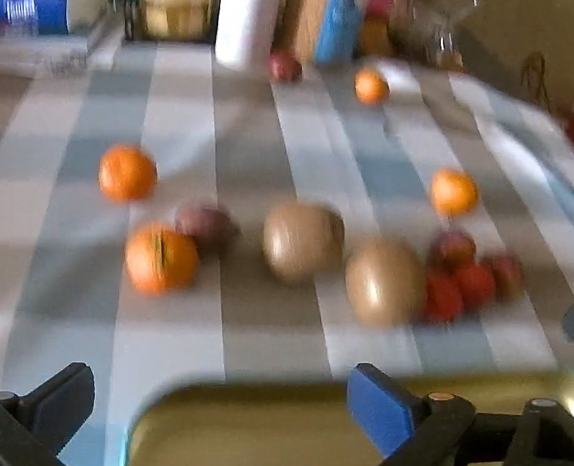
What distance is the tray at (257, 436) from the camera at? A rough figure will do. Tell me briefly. 23 cm.
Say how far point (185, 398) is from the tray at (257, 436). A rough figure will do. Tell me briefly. Approximately 4 cm.
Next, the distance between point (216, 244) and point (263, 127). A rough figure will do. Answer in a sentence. It's about 17 cm.
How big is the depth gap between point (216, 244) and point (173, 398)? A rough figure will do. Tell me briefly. By about 8 cm.
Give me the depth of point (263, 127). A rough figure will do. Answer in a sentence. I'd say 43 cm.
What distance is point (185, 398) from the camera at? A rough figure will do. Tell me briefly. Around 22 cm.
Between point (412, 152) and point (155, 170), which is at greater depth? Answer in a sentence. That's point (412, 152).
